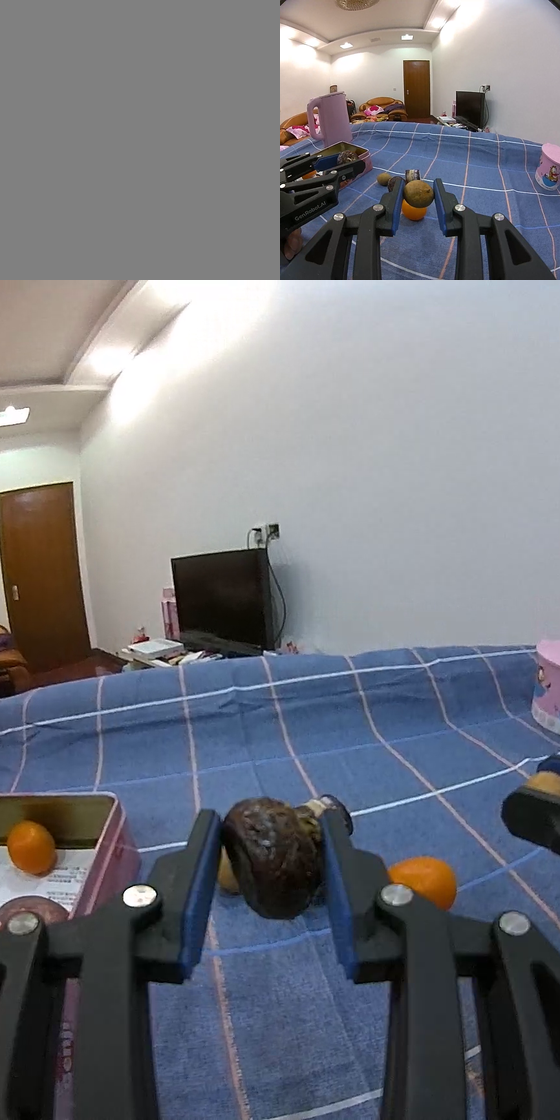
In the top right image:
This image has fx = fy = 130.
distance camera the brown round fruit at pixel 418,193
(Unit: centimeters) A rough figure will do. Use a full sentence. The brown round fruit at pixel 418,193 appears at a camera distance of 10 cm.
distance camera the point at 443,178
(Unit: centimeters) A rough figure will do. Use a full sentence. The point at 443,178 appears at a camera distance of 28 cm.
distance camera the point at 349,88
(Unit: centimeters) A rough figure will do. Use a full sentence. The point at 349,88 appears at a camera distance of 381 cm.
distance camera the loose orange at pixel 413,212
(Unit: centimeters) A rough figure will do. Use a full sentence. The loose orange at pixel 413,212 appears at a camera distance of 17 cm.
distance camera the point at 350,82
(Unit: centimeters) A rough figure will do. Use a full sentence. The point at 350,82 appears at a camera distance of 376 cm.
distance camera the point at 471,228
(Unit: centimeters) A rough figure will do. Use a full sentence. The point at 471,228 appears at a camera distance of 5 cm.
